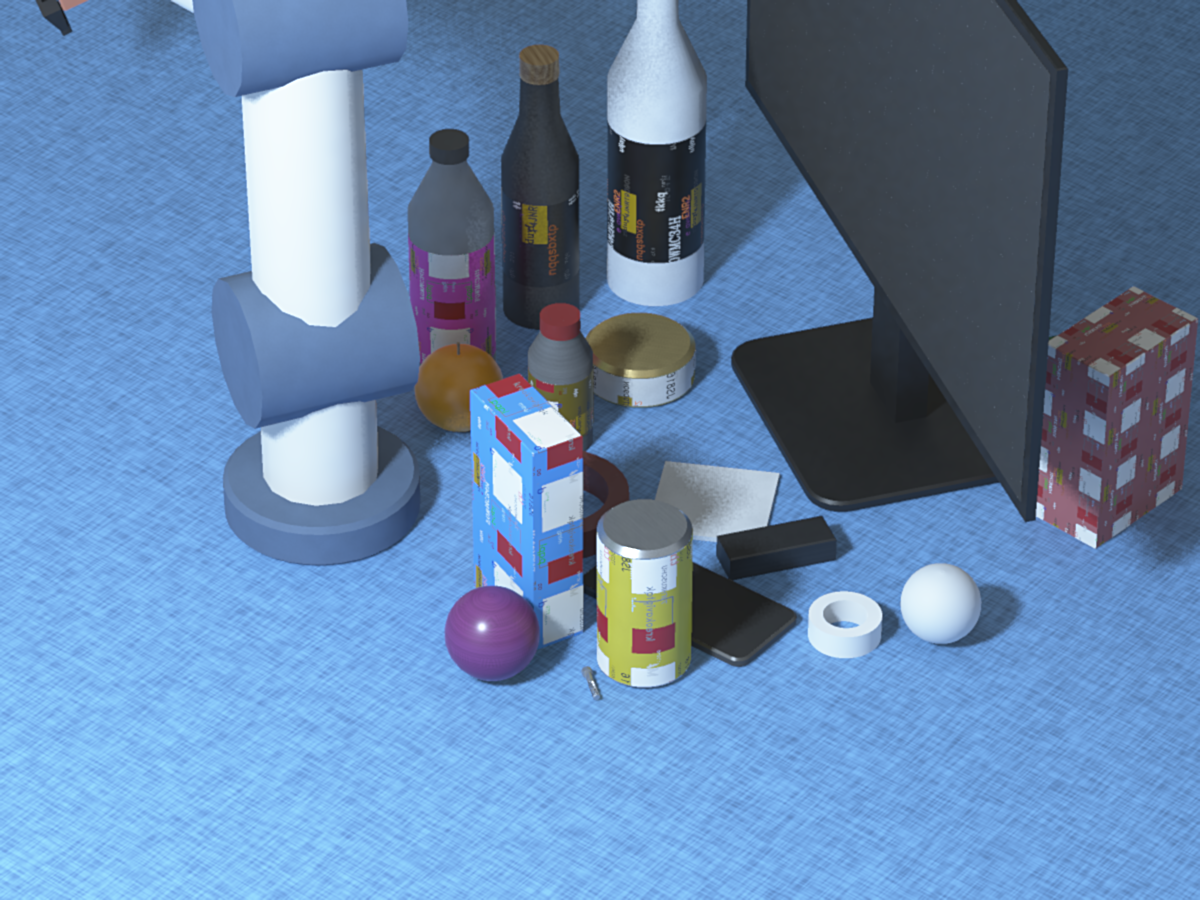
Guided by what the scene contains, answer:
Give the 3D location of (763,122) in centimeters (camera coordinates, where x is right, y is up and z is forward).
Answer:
(13.5, 27.1, 380.5)

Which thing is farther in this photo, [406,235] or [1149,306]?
[406,235]

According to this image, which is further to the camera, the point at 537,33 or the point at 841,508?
the point at 537,33

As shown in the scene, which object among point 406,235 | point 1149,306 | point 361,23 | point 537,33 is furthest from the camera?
point 537,33

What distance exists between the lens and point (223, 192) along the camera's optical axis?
372.0 cm

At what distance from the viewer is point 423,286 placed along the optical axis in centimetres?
345.6

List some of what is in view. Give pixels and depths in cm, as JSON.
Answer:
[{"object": "bottle", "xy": [452, 251], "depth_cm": 342.8}]

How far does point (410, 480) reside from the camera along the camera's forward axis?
3.35 m

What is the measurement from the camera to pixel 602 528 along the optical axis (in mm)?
3162

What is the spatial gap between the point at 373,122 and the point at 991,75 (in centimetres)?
85.3

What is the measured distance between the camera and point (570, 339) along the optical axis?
337.9 centimetres

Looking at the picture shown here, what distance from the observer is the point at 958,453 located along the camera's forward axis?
341.9cm

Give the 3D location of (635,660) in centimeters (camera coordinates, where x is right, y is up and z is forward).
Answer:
(2.5, -14.6, 319.5)

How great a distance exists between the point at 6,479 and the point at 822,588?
0.61m

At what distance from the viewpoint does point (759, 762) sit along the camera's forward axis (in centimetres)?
315.1

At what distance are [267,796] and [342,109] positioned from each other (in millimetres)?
471

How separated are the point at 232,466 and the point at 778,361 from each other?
1.441ft

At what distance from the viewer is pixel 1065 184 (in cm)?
373.0
